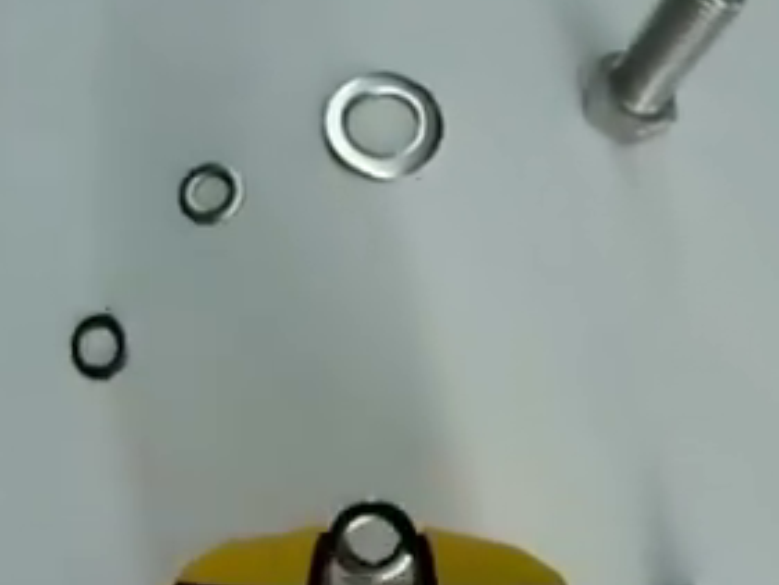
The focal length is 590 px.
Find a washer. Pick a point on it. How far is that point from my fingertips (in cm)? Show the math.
Where the fingertips would meet: at (365, 549), depth ≈ 12.5 cm
Washer: at (378, 84), depth ≈ 17.4 cm
Ahead = object depth − fingertip depth = 17.4 − 12.5 = 4.9 cm
Right of the fingertips ≈ 0.5 cm
Down from the fingertips ≈ -12.2 cm
Distance = √(ahead² + right² + down²) = √(4.9² + 0.5² + (-12.2)²) = 13.2 cm
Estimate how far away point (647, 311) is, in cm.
15.7
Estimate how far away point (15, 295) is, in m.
0.16
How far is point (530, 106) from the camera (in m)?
0.17
